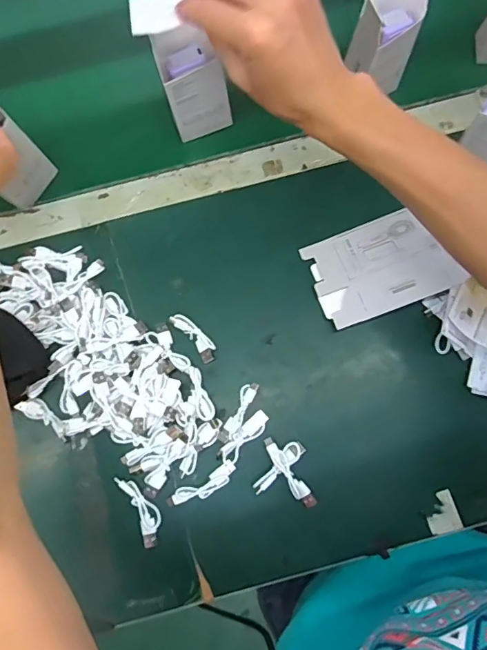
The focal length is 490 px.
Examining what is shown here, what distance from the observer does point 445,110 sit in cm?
56.7

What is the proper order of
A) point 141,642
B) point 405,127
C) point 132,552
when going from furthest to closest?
point 141,642 > point 132,552 > point 405,127

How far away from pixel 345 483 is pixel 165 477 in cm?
17.7

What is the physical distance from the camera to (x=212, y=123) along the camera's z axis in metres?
0.546

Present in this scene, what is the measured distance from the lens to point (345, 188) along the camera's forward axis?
1.801 ft

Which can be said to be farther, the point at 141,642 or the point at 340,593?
the point at 141,642

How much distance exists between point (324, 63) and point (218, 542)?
432 millimetres

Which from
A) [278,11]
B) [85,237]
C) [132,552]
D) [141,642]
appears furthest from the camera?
[141,642]

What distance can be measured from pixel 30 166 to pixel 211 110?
0.666 ft

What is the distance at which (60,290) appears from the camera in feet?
1.656

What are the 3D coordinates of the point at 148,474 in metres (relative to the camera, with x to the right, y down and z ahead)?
(-0.093, 0.146, 0.476)

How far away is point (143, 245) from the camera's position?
1.760 ft

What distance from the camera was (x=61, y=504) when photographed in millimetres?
487

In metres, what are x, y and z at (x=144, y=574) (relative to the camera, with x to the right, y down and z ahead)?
(-0.094, 0.238, 0.465)

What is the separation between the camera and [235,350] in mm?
507

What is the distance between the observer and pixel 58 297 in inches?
19.69

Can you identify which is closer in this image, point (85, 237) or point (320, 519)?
point (320, 519)

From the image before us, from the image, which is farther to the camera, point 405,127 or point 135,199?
point 135,199

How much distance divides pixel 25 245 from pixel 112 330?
0.462 feet

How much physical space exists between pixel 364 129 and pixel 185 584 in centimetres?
43.3

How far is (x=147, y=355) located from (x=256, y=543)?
0.212m

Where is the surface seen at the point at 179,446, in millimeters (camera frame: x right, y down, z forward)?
(-62, 117, 470)

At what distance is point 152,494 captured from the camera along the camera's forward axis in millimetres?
475
